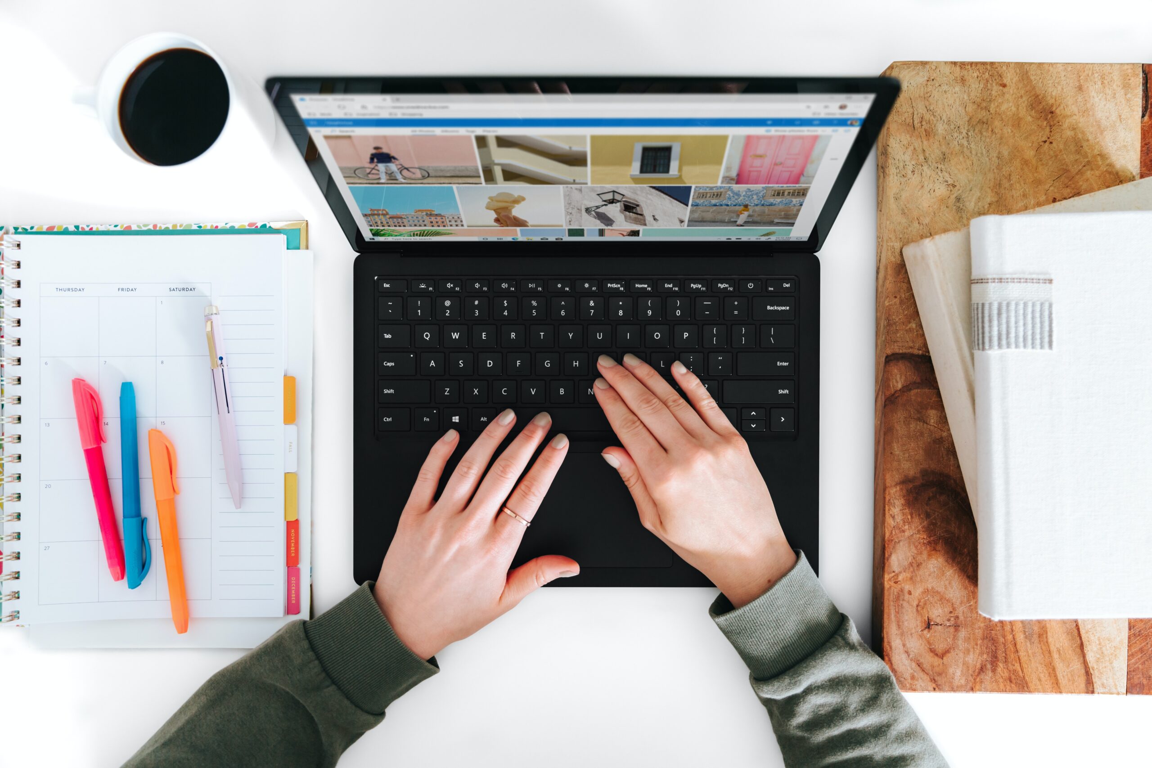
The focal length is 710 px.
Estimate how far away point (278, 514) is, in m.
0.49
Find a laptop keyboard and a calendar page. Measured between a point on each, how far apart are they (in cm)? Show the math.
Laptop keyboard: pixel (566, 339), depth ≈ 47.6 cm
Calendar page: pixel (175, 397), depth ≈ 49.0 cm
Difference across the image ≈ 27.2 cm
Depth difference = 49.0 − 47.6 = 1.4 cm
Straight-line distance = √(difference across the image² + depth difference²) = √(27.2² + 1.4²) = 27.2 cm
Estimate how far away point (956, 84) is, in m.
0.47
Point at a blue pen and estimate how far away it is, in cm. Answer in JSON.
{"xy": [132, 492], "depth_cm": 48.1}
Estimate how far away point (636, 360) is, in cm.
47.1
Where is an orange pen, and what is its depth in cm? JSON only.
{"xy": [168, 522], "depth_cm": 47.7}
